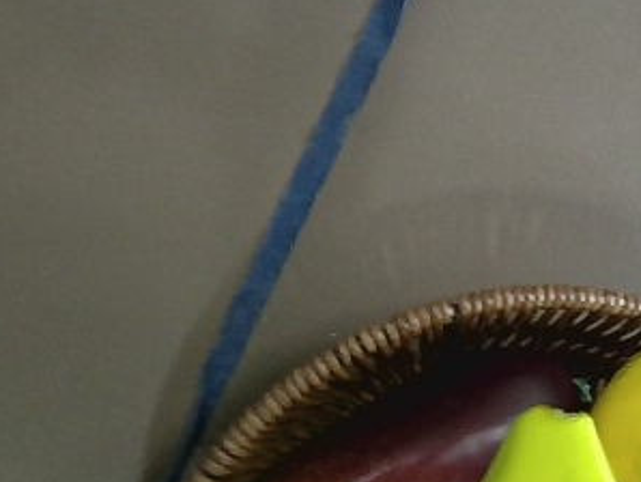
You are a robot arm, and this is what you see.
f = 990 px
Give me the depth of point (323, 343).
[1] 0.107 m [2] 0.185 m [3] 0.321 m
3

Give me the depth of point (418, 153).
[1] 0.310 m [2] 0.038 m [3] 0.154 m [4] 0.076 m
1

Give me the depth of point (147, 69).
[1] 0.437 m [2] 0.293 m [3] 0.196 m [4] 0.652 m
2

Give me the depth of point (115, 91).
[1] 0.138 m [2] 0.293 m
2

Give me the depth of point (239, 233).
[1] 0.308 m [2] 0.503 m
1

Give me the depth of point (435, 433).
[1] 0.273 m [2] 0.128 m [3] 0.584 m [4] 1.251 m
1

